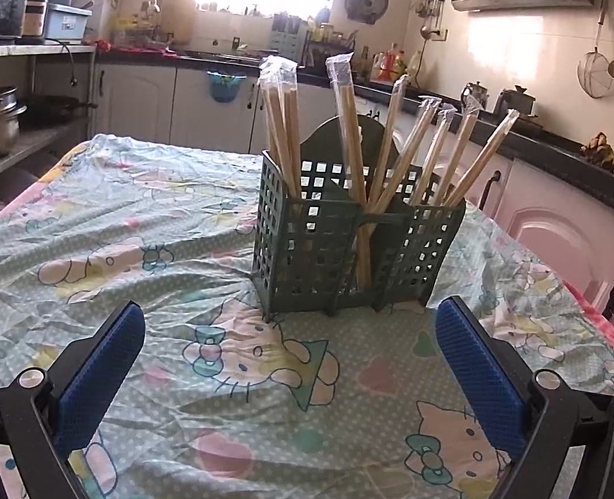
Q: Give the depth of the point at (x=39, y=192) relative to the camera. [millimetres] A rough figure will do.
A: Looking through the camera, the point at (x=39, y=192) is about 381 millimetres away.
Q: Where in the image do you see any worktop, and how far from the camera (in millimetres)? Write "N/A" for anything that's not in the picture.
A: (x=170, y=245), 343 millimetres
Q: Give the pixel coordinates of the green utensil basket. Write "N/A" for anything that's not in the picture.
A: (x=356, y=239)
Q: How far off is the point at (x=101, y=31) from the point at (x=378, y=47) (millimetres)? A rough figure will do.
A: The point at (x=378, y=47) and the point at (x=101, y=31) are 1745 millimetres apart.
